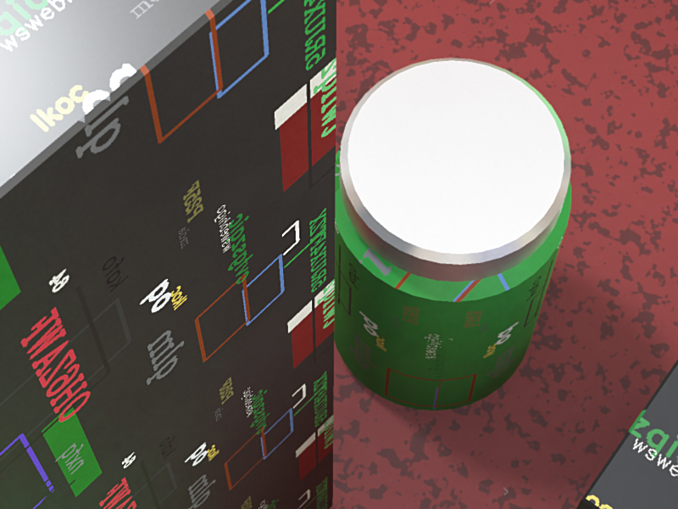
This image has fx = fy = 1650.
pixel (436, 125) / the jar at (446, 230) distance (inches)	1.1
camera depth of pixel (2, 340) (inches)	9.0
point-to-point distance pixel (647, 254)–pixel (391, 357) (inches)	4.2
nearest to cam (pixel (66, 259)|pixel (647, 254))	pixel (66, 259)
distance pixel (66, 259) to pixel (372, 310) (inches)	8.7
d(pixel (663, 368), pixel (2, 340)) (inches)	12.5
